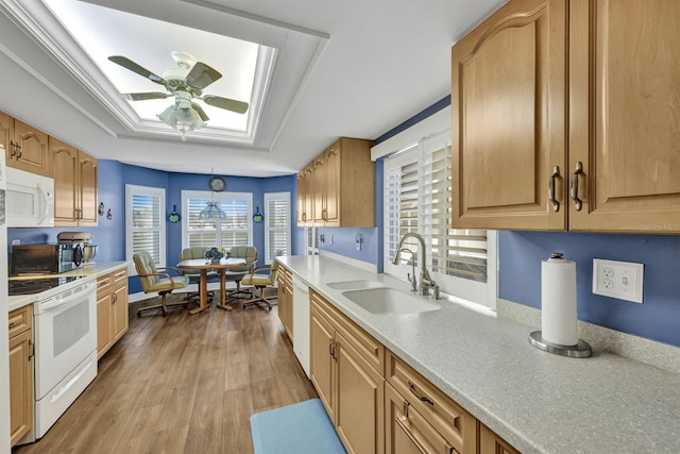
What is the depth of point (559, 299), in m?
0.916
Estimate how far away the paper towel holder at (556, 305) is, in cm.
91.6
